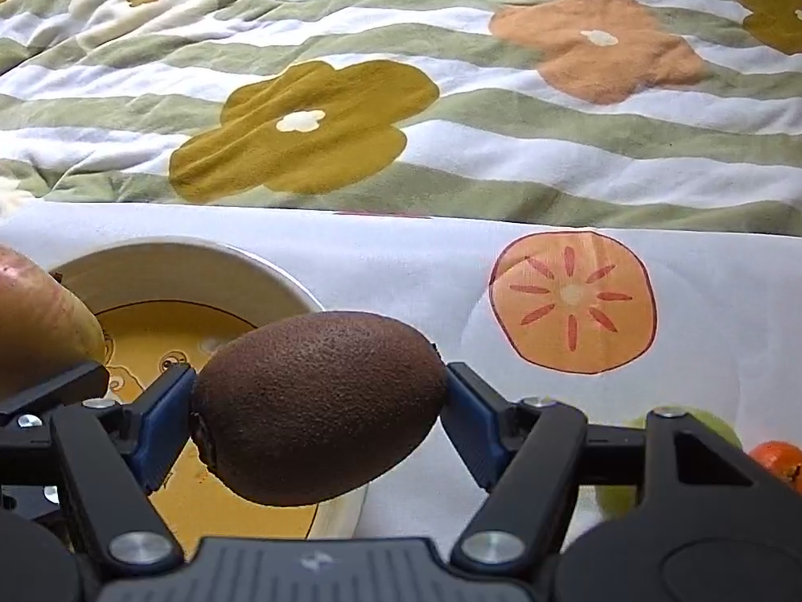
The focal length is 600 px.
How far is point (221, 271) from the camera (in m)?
0.258
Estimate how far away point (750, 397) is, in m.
0.206
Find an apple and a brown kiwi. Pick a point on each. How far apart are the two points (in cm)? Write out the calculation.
Apple: at (1, 323), depth ~ 16.9 cm
Brown kiwi: at (318, 406), depth ~ 11.7 cm
Gap in the image plane ~ 9.9 cm
Depth gap = 16.9 - 11.7 = 5.2 cm
Distance = sqrt(gap in the image plane**2 + depth gap**2) = sqrt(9.9**2 + 5.2**2) = 11.2 cm
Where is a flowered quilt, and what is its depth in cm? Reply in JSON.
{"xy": [307, 57], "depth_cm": 73.5}
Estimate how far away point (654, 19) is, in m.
0.706
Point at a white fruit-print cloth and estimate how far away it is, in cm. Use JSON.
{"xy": [709, 258], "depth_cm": 25.7}
